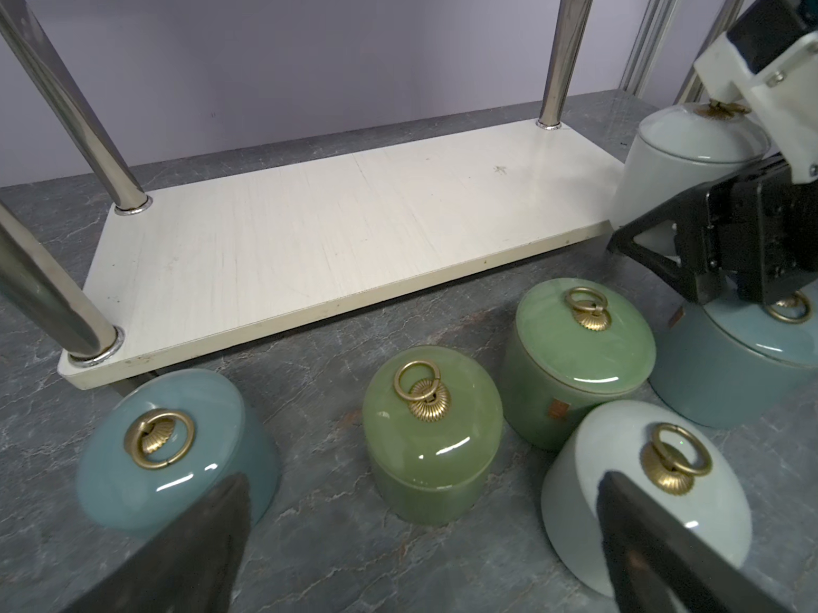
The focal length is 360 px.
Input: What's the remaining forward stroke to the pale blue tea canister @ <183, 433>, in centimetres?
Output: 6.1cm
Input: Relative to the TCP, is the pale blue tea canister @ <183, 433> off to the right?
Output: no
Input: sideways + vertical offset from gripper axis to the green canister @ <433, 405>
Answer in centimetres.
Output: 0.9cm right / 3.9cm down
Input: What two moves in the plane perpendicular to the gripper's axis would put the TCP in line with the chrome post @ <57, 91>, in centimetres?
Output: 25.9cm left / 9.4cm up
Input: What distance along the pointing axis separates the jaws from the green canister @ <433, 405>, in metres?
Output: 0.071m
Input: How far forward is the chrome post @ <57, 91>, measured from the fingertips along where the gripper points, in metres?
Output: 0.228m
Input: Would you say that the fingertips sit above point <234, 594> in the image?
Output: yes
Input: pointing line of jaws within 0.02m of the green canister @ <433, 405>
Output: no
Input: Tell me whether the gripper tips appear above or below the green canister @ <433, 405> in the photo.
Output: below
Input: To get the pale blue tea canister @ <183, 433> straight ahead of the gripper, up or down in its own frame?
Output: down
